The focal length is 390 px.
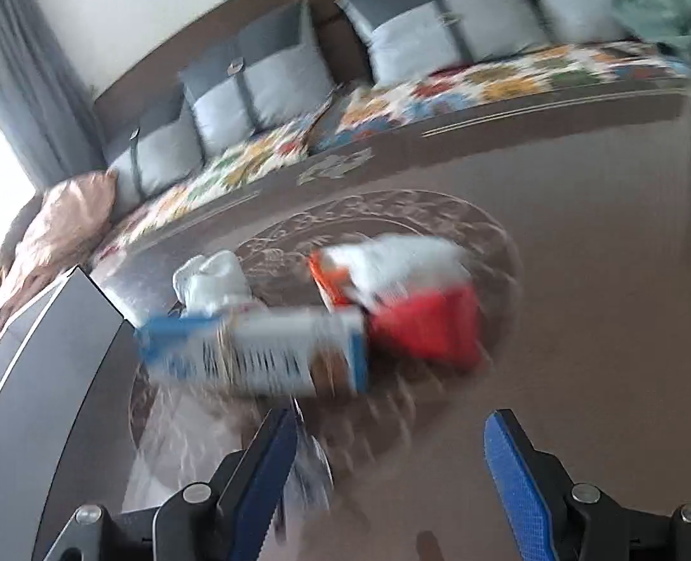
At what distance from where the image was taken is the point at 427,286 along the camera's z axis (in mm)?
214

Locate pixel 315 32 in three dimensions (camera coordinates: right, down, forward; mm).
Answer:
(-131, -894, 1202)

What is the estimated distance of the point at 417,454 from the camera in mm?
180

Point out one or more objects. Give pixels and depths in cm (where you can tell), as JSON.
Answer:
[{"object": "glasses", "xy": [312, 471]}, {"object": "red packet", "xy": [426, 325], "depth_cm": 19.7}, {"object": "box", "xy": [261, 357], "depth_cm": 20.9}]

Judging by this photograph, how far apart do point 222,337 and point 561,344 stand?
18.7 centimetres

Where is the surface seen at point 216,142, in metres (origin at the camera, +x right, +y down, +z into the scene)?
(-0.493, -0.524, 1.358)

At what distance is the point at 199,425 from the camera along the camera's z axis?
0.860ft

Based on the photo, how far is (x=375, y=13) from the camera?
1057mm

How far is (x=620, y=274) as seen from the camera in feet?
0.662

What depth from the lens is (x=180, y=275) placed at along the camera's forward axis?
349 mm

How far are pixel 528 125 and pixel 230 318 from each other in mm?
393

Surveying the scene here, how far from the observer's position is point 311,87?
3.960ft

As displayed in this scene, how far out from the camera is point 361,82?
1.254 metres

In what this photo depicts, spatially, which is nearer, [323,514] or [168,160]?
[323,514]

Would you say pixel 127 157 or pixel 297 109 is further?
pixel 127 157

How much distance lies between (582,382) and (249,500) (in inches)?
6.60

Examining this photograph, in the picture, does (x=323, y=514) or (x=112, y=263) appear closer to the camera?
(x=323, y=514)

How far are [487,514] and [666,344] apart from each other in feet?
0.431
